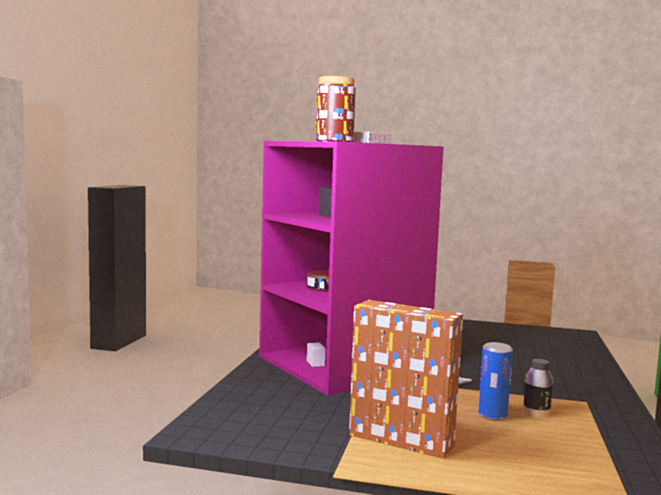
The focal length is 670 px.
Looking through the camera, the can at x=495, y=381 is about 3.9ft away.
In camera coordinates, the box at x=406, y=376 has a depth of 3.5ft.
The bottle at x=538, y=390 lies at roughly 4.0ft from the camera.
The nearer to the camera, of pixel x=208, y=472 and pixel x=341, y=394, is pixel x=341, y=394.
